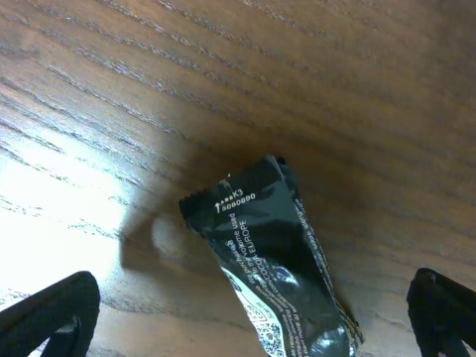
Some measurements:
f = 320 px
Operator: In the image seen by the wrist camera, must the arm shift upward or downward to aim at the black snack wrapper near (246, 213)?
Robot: up
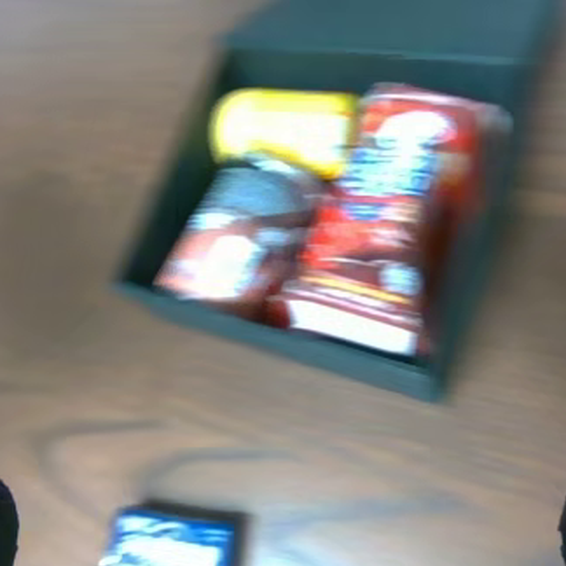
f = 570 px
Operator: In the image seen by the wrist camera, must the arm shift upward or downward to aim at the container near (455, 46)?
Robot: up
